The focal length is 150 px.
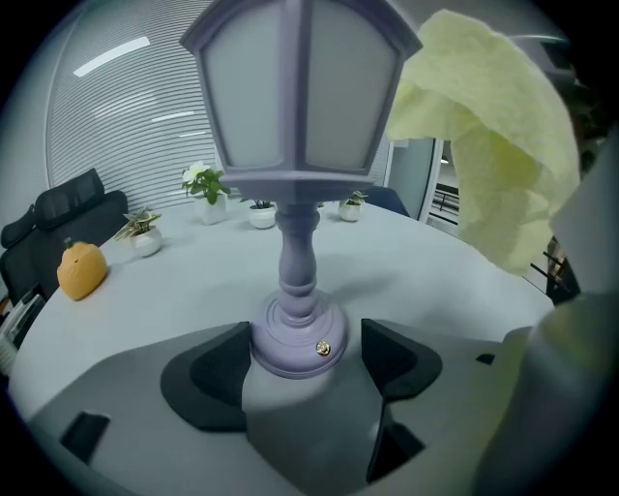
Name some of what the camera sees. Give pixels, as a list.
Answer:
- cloth [483,146]

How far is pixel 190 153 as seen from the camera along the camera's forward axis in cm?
46.6

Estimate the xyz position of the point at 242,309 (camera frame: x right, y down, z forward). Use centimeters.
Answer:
(-6.4, 5.7, 12.4)

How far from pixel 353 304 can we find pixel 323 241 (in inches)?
5.50

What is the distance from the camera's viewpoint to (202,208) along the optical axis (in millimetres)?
290

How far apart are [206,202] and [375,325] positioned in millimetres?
371

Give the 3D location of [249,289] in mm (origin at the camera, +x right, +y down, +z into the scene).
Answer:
(-66, 44, 148)

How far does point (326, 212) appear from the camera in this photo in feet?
1.414

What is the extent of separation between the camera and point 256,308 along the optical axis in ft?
0.418

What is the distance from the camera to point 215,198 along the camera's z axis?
28.1 cm

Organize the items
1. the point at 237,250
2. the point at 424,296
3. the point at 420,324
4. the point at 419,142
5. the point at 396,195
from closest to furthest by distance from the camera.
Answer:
the point at 420,324
the point at 424,296
the point at 237,250
the point at 396,195
the point at 419,142

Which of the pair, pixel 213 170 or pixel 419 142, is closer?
pixel 213 170

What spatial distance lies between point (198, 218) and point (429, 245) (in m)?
0.609

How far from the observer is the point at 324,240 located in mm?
262

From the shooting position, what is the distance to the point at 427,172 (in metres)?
1.389

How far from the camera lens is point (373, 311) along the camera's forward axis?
12.9cm

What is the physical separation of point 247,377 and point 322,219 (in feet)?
1.141

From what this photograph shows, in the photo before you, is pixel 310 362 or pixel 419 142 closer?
pixel 310 362
